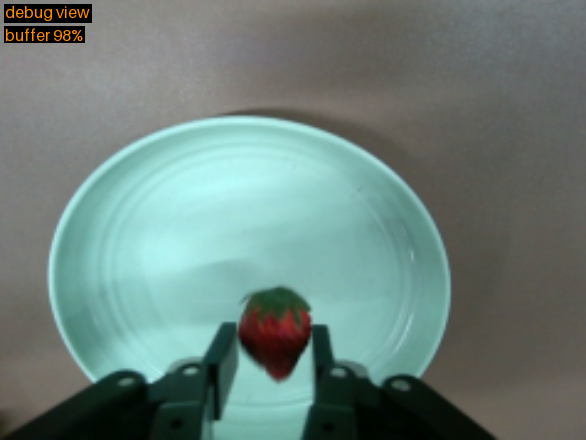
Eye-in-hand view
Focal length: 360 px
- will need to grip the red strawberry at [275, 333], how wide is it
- Around 3.4 centimetres.
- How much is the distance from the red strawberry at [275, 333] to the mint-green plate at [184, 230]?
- Around 7.9 centimetres.
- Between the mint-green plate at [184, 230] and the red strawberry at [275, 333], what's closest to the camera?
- The red strawberry.
